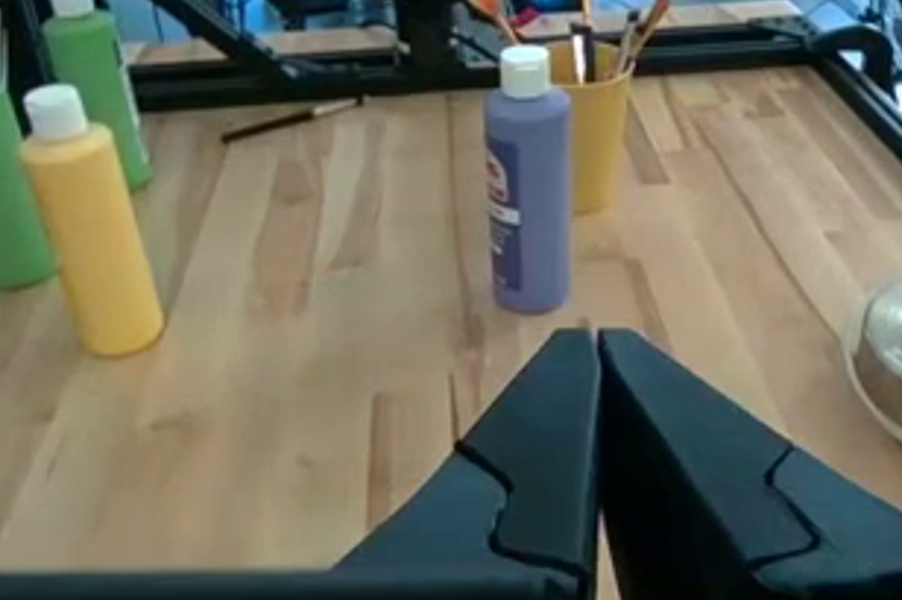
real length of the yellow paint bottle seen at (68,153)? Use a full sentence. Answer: Measured along its longest side, the yellow paint bottle seen at (68,153) is about 16.4 centimeters.
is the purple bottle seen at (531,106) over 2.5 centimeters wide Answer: Yes.
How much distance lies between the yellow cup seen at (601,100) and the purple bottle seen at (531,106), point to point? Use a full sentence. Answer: distance from the yellow cup seen at (601,100) to the purple bottle seen at (531,106) is roughly 12.4 centimeters
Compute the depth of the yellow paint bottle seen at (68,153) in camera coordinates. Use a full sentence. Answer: The yellow paint bottle seen at (68,153) sits 50.1 centimeters from the camera.
